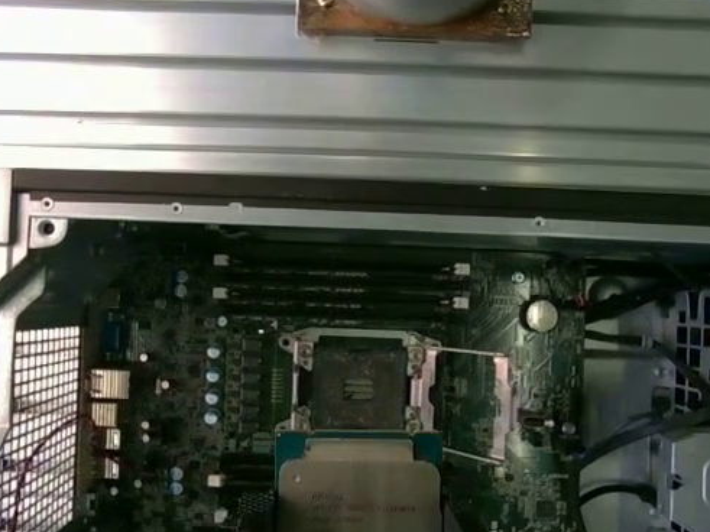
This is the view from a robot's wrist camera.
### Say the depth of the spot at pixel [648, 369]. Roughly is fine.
About 39cm.

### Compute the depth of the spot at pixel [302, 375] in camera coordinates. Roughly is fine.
Estimated at 36cm.

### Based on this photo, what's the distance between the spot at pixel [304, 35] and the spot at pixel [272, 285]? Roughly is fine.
It's about 18cm.

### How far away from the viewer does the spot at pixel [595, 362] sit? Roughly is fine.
Roughly 38cm.

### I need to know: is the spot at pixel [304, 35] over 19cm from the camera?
Yes.

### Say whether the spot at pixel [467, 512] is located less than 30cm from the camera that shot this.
Yes.

